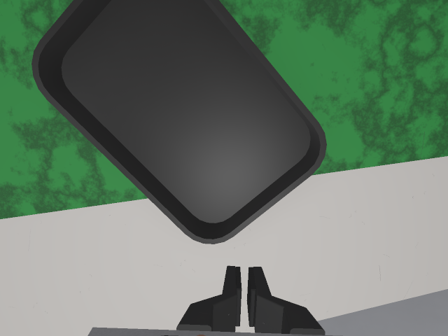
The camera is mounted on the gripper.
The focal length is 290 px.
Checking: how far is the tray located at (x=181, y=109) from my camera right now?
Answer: ~26.3 centimetres
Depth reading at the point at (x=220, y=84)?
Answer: ~25.6 centimetres
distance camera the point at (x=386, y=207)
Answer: ~28.7 centimetres
